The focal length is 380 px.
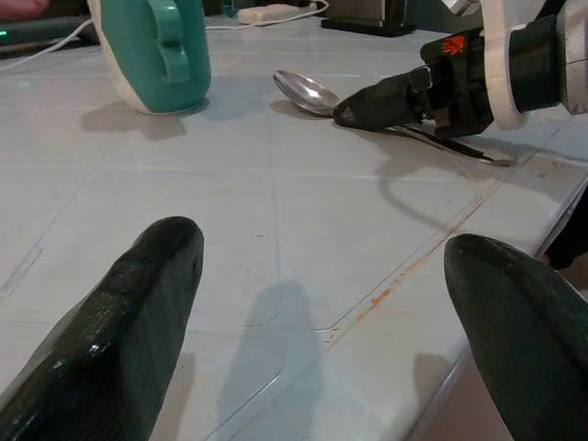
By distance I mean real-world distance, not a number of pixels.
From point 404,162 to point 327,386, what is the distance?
15.2 centimetres

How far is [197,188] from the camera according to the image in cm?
21.0

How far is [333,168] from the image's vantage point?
224 mm

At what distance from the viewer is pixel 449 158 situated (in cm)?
22.9

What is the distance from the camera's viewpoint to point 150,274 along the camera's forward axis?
0.069 m

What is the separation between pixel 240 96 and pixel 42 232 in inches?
8.19

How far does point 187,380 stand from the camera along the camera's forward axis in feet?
0.386

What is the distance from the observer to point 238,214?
0.622 ft

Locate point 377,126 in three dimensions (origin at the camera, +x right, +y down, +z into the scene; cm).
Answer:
(5.6, -6.5, 26.1)

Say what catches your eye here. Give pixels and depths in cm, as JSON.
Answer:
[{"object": "mug", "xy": [155, 54], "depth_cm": 24.6}]

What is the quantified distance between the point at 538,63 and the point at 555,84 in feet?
0.047

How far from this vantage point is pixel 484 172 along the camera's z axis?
217 mm

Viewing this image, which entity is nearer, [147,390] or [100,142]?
[147,390]

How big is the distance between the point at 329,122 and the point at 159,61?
0.125 m

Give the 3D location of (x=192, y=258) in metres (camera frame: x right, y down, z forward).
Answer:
(-0.025, 0.009, 0.092)

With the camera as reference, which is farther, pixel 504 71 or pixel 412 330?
pixel 504 71

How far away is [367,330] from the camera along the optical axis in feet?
0.436
